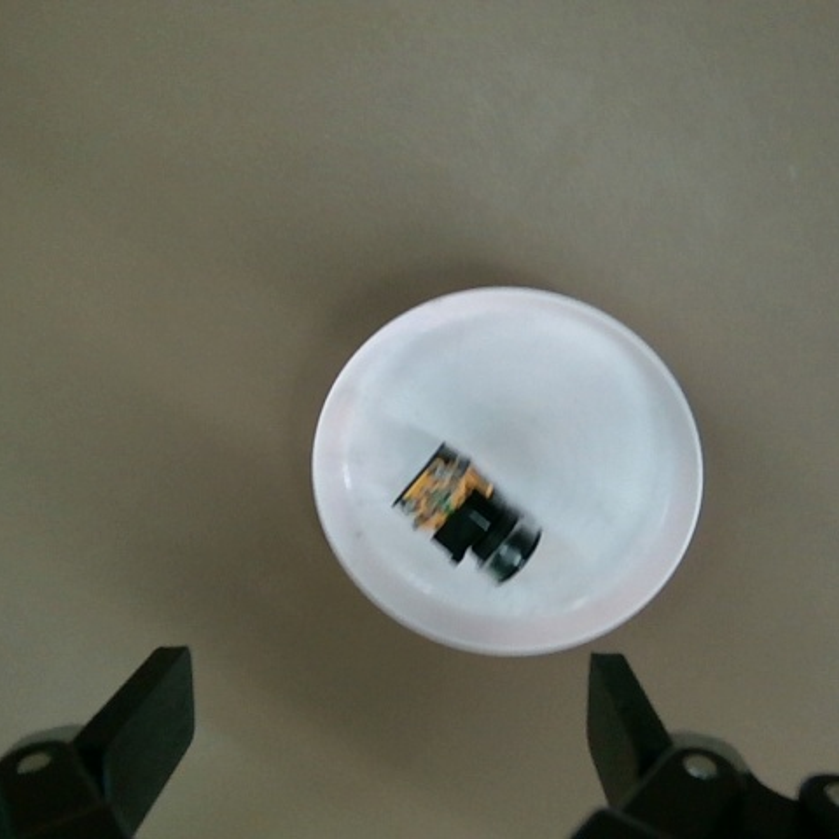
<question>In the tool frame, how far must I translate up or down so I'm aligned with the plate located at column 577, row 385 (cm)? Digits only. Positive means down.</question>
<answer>-5.9</answer>
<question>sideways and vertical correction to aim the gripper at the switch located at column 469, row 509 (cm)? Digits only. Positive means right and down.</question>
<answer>[+2.5, -0.2]</answer>
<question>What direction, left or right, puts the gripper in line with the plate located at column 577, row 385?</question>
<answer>right</answer>
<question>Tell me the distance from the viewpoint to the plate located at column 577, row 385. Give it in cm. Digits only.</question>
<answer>31.5</answer>
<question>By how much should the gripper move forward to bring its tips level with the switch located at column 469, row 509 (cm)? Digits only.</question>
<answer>14.9</answer>
